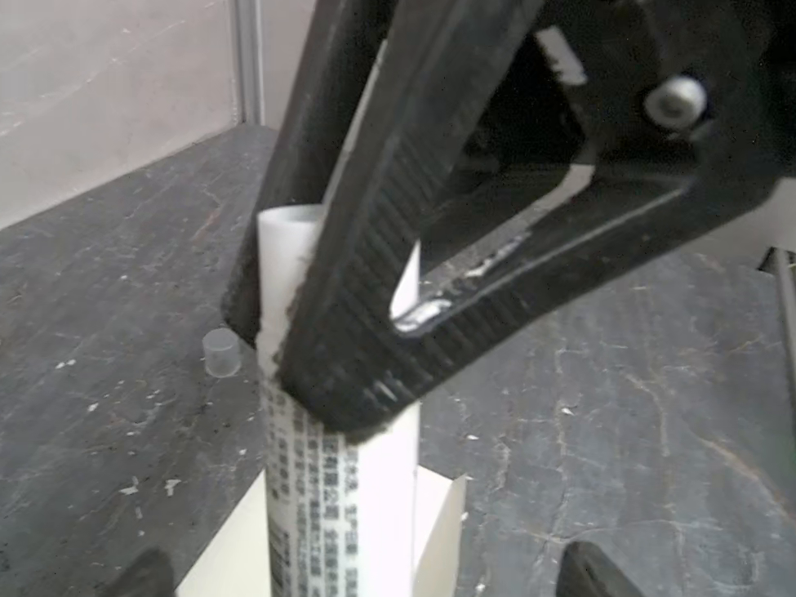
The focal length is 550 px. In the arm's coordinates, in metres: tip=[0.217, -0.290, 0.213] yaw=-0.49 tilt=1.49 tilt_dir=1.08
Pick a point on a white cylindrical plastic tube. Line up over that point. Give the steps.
White cylindrical plastic tube: pixel (335, 488)
Where the gripper would land: (361, 590)
Gap right in the image ≈ -0.004 m
Gap up in the image ≈ -0.002 m
Image right, in the arm's axes = (cos(yaw), sin(yaw)) = (cos(-0.49), sin(-0.49)) = (0.882, -0.471)
Image up, in the arm's axes = (-sin(yaw), cos(yaw)) = (0.471, 0.882)
Move = gap right · image right + gap up · image up = -0.004 · (0.882, -0.471) + (-0.002) · (0.471, 0.882) = (-0.004, 0.000) m
New position = tip + move = (0.217, -0.290) + (-0.004, 0.000) = (0.213, -0.290) m
Distance to move = √((-0.004)² + 0.000²) = 0.004 m
Already lined up (within 0.02 m)? 0.004 < 0.02, so yes
